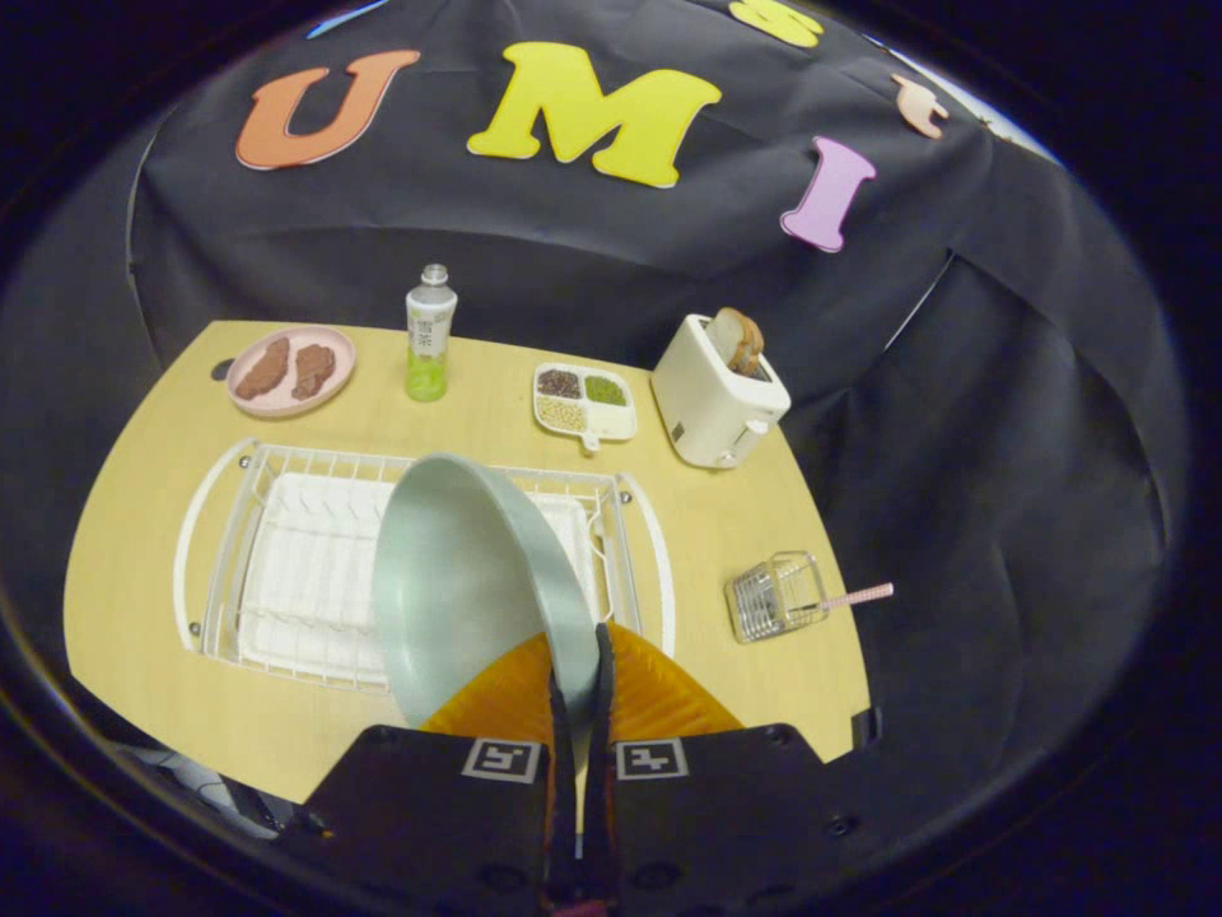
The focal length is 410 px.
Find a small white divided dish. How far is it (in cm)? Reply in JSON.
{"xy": [584, 403], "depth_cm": 62.4}
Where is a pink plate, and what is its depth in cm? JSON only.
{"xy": [290, 371], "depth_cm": 48.6}
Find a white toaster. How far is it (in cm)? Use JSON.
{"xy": [714, 396], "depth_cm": 52.7}
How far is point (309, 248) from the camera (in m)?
0.487
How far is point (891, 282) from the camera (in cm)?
65.8
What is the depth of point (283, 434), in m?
0.424
